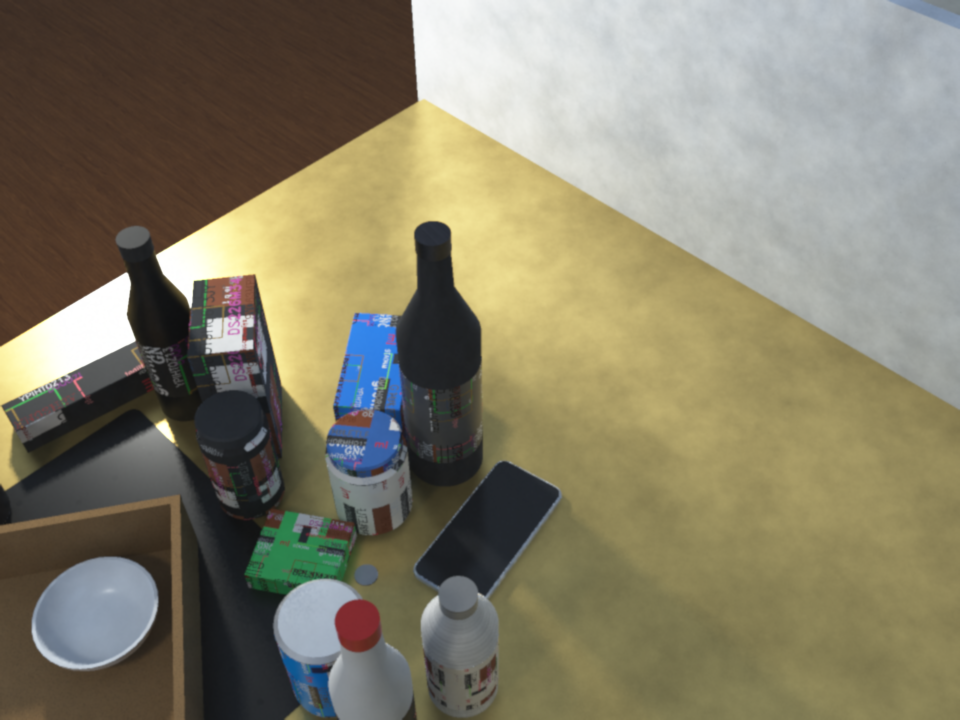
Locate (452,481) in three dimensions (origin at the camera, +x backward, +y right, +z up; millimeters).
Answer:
(-1030, -27, -120)

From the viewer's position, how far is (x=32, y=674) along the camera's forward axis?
0.91 metres

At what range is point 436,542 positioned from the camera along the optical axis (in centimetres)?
98.4

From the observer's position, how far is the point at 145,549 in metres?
0.98

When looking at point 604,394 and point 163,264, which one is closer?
point 604,394

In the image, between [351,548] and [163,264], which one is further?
[163,264]

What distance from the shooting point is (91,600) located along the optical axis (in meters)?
0.95

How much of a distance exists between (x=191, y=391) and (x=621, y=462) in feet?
1.45

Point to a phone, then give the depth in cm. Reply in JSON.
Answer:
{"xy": [490, 529], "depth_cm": 99.2}

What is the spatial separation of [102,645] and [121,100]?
7.841ft

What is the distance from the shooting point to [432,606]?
2.665 feet

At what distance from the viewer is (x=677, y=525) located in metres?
1.00

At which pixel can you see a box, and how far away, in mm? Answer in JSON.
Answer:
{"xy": [299, 551], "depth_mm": 958}

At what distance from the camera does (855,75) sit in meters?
0.96

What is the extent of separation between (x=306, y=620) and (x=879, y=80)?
0.69 meters

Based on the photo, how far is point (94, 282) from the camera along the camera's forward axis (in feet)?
8.16

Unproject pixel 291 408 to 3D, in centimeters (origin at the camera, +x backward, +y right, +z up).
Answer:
(-110.3, -19.9, -5.1)

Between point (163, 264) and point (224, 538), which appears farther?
point (163, 264)

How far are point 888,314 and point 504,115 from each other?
55.2cm
